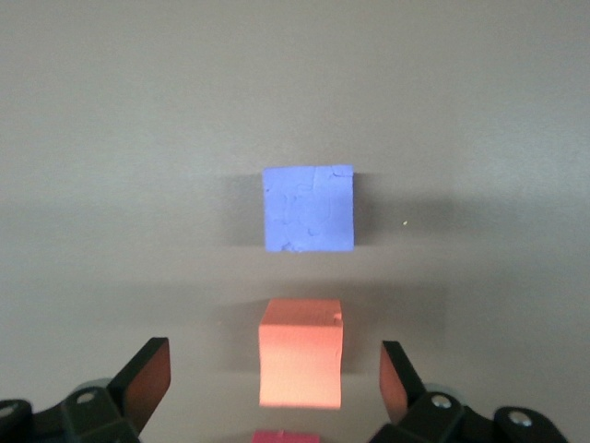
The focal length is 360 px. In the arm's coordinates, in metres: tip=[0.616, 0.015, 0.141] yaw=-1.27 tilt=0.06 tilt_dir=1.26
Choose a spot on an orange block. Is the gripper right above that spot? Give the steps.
Orange block: at (300, 329)
Where the gripper would land: (295, 288)
Error right in the image: about 0.007 m
Error up in the image: about -0.017 m
Image right, in the arm's axes = (cos(yaw), sin(yaw)) = (cos(-1.27), sin(-1.27)) = (0.296, -0.955)
Image up, in the arm's axes = (-sin(yaw), cos(yaw)) = (0.955, 0.296)
Move = error right * image right + error up * image up = 0.007 * (0.296, -0.955) + (-0.017) * (0.955, 0.296) = (-0.014, -0.012) m
Target = tip + move = (0.616, 0.015) + (-0.014, -0.012) = (0.602, 0.003) m
Distance to move = sqrt((-0.014)^2 + (-0.012)^2) = 0.018 m
Lined up (within 0.02 m)? 0.018 < 0.02, so yes
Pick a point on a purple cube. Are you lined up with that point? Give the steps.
Purple cube: at (308, 198)
Where the gripper would land: (295, 288)
Error right in the image: about 0.015 m
Error up in the image: about 0.076 m
Image right, in the arm's axes = (cos(yaw), sin(yaw)) = (cos(-1.27), sin(-1.27)) = (0.296, -0.955)
Image up, in the arm's axes = (-sin(yaw), cos(yaw)) = (0.955, 0.296)
Move = error right * image right + error up * image up = 0.015 * (0.296, -0.955) + 0.076 * (0.955, 0.296) = (0.077, 0.008) m
Target = tip + move = (0.616, 0.015) + (0.077, 0.008) = (0.693, 0.023) m
Distance to move = sqrt(0.077^2 + 0.008^2) = 0.077 m
Lined up (within 0.02 m)? 0.077 >= 0.02, so no
